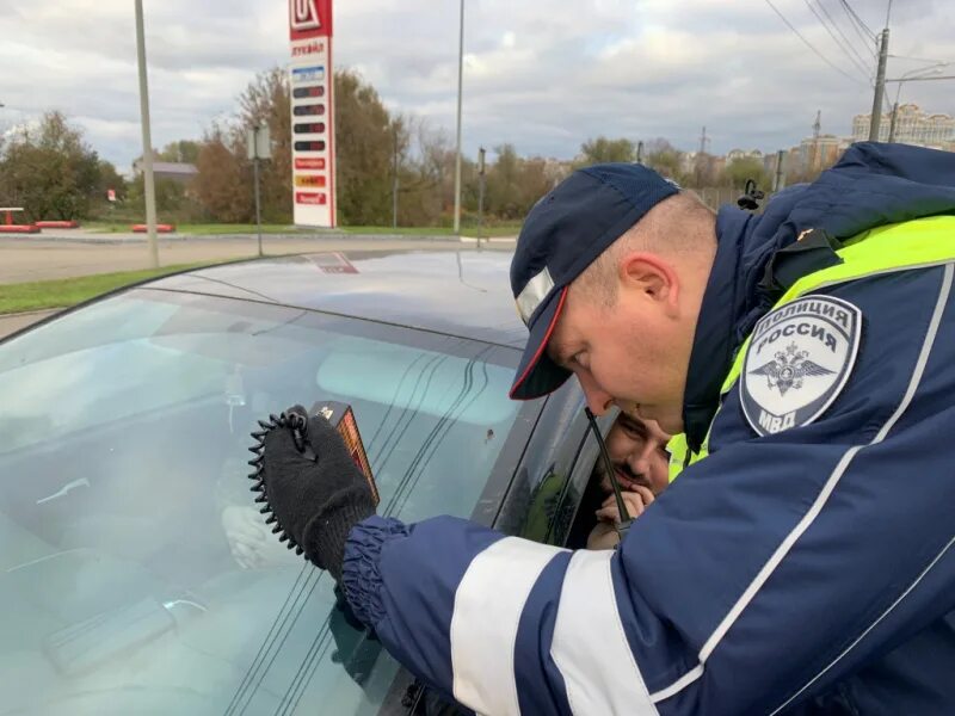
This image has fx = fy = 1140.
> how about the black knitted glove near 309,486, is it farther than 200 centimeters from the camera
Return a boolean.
False
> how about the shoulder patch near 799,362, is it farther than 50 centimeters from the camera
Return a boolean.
True
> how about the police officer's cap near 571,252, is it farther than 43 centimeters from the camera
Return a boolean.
True
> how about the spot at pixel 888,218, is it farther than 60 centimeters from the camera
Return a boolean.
True
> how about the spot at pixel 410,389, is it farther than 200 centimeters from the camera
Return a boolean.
False
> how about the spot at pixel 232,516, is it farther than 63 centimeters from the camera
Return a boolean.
True
